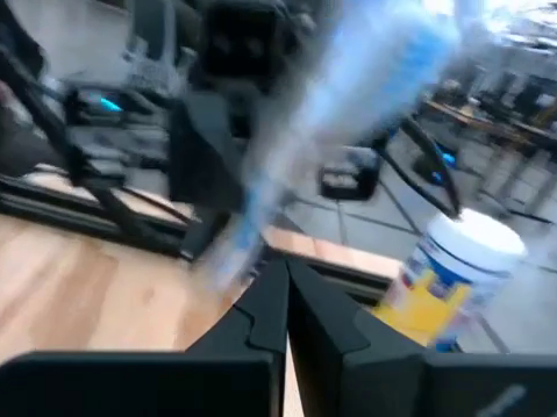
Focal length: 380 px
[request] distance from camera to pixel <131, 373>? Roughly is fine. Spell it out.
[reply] three centimetres
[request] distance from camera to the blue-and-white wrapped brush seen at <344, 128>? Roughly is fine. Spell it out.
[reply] nine centimetres
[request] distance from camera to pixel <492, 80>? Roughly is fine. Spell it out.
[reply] four hundred eighty-seven centimetres
